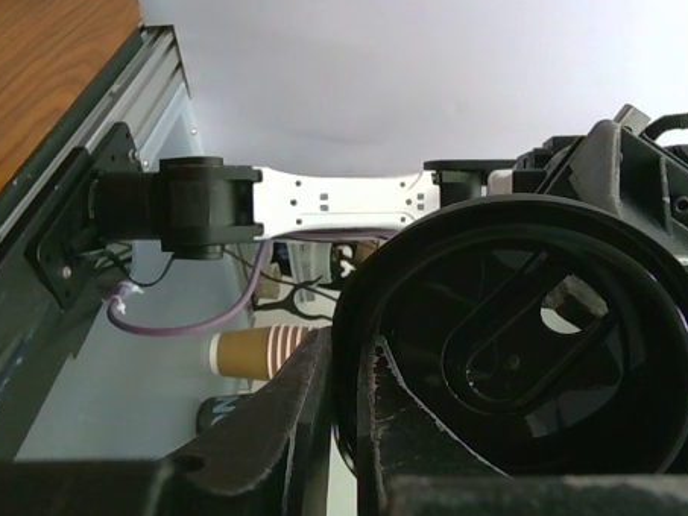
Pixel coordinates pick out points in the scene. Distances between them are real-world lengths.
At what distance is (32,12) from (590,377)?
49.5cm

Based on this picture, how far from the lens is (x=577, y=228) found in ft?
0.432

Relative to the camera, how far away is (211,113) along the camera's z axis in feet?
2.665

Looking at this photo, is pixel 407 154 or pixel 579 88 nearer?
pixel 579 88

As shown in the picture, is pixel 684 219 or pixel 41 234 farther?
pixel 41 234

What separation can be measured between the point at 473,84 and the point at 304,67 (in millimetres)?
217

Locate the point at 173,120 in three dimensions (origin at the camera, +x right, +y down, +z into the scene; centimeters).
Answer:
(-21.4, -17.4, 75.2)

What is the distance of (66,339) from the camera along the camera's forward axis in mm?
511

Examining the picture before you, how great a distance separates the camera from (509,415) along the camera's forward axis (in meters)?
0.156

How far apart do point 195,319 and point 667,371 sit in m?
0.745

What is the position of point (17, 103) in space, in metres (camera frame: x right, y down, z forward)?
(-0.246, -0.116, 0.453)

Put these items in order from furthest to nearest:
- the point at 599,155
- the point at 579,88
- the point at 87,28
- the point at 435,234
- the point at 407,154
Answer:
1. the point at 407,154
2. the point at 579,88
3. the point at 87,28
4. the point at 599,155
5. the point at 435,234

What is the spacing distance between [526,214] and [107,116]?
1.786 ft

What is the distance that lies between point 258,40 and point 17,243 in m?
0.407

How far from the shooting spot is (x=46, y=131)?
0.490 meters

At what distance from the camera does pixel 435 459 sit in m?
0.073

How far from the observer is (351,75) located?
75.2 cm

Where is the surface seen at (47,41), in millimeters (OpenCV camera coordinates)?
(-243, -178, 490)

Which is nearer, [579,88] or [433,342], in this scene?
[433,342]

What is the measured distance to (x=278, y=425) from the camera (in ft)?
0.284

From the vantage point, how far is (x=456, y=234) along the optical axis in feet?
0.442

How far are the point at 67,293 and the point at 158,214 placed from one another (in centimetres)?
9.8

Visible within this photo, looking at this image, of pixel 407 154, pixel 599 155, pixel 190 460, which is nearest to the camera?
pixel 190 460
